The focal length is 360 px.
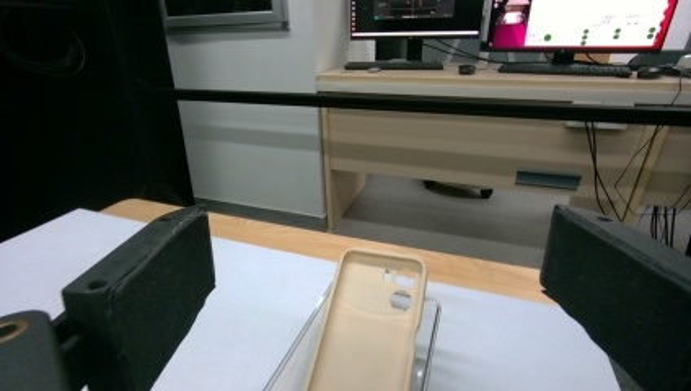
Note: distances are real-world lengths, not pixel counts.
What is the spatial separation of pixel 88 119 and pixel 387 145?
118.4 cm

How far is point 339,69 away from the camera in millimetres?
1593

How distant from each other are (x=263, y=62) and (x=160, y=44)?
0.40 metres

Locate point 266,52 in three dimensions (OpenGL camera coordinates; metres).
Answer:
(-0.325, 0.589, -1.466)

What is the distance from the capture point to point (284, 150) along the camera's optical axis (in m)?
1.65

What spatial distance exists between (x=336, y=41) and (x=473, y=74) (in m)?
0.63

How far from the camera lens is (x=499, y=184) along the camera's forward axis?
4.570 ft

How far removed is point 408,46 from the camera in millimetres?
1756

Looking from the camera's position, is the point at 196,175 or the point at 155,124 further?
the point at 196,175

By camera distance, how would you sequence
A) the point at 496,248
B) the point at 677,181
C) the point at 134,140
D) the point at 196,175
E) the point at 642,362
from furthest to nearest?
the point at 196,175 → the point at 496,248 → the point at 134,140 → the point at 677,181 → the point at 642,362

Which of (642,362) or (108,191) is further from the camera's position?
(108,191)

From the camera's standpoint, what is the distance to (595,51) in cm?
135.2

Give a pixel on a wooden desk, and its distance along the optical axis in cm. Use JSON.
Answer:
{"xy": [507, 137], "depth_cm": 130.4}

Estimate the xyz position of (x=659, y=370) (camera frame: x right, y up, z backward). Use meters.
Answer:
(0.057, -0.032, -0.064)

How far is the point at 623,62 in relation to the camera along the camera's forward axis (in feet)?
4.55

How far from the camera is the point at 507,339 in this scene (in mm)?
351

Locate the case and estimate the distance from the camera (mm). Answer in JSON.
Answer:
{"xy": [367, 326], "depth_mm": 297}

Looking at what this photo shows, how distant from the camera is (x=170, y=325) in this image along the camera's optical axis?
0.07 meters

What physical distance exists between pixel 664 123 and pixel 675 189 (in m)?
0.48
